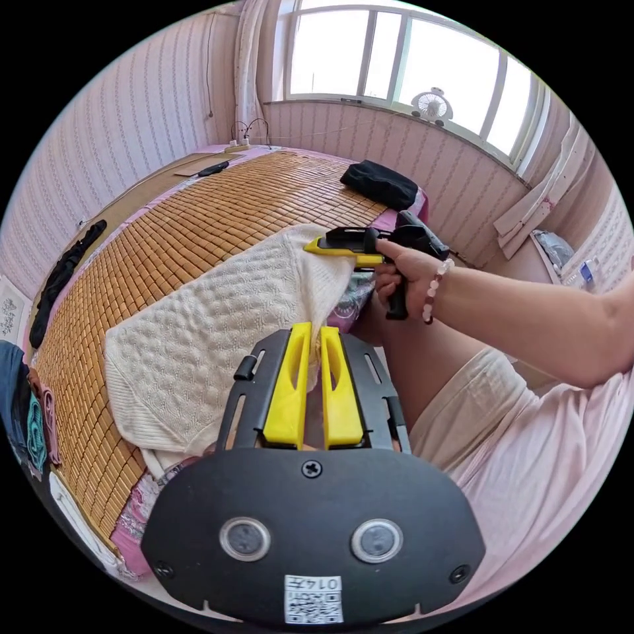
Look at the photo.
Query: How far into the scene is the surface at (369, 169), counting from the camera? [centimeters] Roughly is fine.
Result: Estimated at 60 cm.
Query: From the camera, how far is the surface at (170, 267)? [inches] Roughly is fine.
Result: The camera is 15 in from the surface at (170, 267).
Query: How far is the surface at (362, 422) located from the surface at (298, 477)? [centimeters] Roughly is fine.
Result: Estimated: 3 cm.
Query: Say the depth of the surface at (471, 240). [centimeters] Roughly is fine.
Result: Roughly 124 cm from the viewpoint.
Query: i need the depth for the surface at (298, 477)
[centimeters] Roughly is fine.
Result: Around 4 cm.
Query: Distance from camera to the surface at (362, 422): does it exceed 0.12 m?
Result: No
